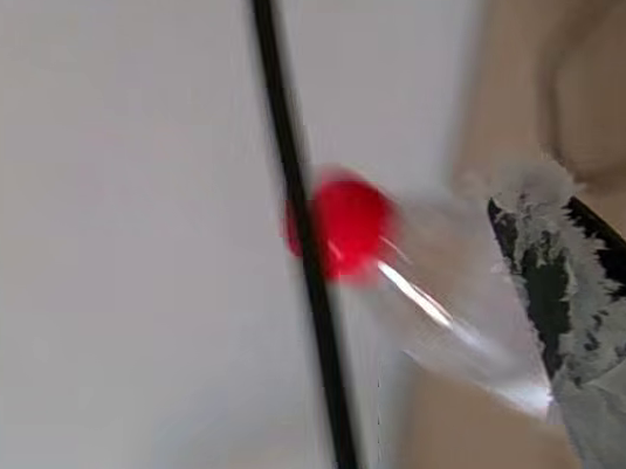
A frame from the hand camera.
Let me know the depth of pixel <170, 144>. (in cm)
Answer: It's about 44.7 cm away.
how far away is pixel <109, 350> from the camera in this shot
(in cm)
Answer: Depth: 40.8 cm.
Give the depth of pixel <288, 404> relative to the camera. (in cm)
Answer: I'd estimate 46.3 cm.
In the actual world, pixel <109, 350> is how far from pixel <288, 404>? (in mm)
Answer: About 117 mm, straight-line.
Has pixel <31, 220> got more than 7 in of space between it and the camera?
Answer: Yep
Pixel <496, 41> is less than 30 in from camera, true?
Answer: Yep
